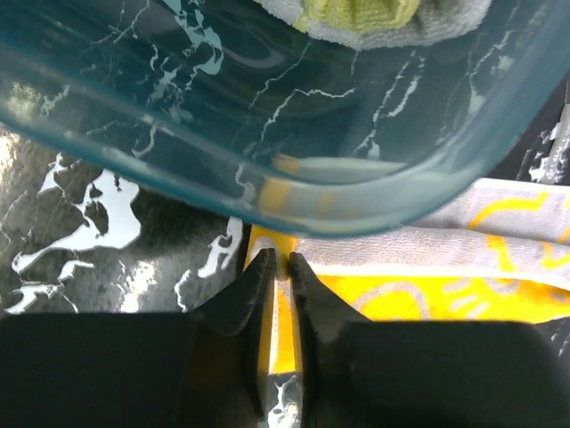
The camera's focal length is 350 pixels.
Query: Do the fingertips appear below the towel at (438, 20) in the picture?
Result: Yes.
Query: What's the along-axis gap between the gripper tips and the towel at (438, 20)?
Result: Approximately 45 millimetres.
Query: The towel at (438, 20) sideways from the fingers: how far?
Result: Right by 54 millimetres.
